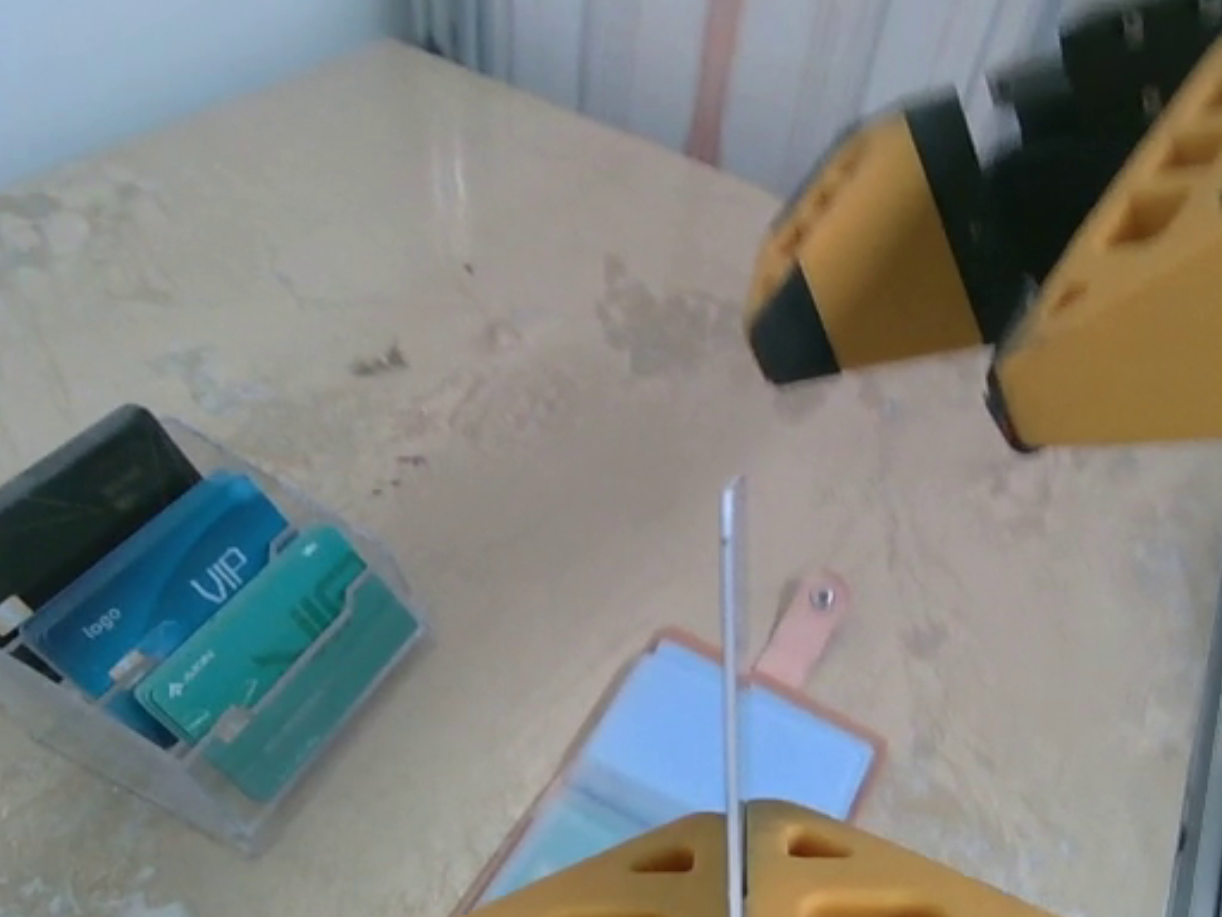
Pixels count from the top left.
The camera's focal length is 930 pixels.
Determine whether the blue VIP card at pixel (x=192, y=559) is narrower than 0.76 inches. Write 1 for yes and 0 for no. 0
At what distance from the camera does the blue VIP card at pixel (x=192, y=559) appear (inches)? 12.7 inches
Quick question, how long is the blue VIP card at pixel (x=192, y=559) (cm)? 8.7 centimeters
